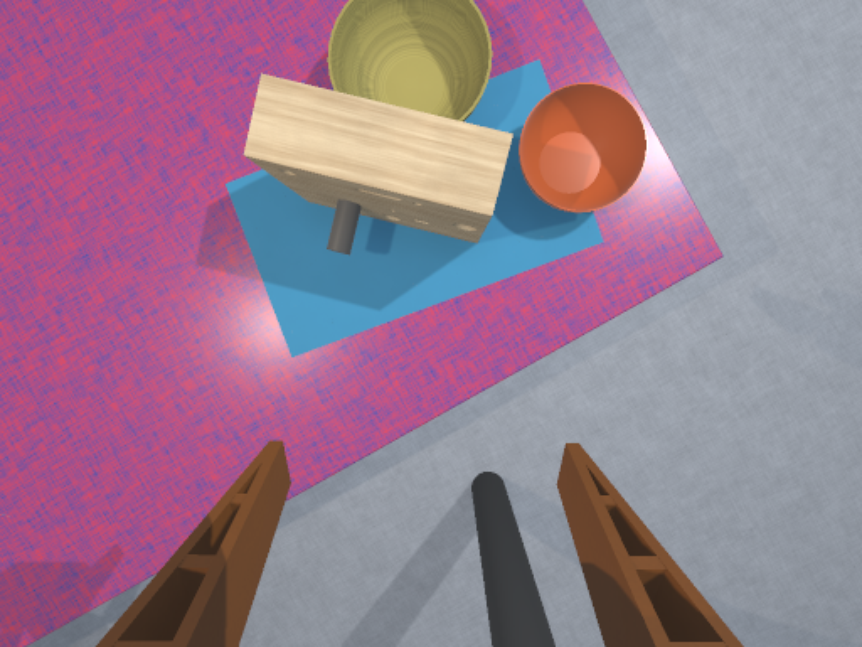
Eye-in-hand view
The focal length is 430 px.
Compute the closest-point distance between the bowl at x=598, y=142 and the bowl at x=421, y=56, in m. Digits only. 0.049
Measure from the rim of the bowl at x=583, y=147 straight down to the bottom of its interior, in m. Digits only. 0.046
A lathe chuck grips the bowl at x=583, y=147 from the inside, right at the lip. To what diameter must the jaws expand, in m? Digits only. 0.121
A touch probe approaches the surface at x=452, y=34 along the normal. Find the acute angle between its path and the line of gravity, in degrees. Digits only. 51
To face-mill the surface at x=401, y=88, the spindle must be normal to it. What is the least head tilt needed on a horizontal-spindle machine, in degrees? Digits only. 90
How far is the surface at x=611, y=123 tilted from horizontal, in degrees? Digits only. 53
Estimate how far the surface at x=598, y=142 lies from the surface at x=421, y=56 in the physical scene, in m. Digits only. 0.211
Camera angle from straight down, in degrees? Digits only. 4
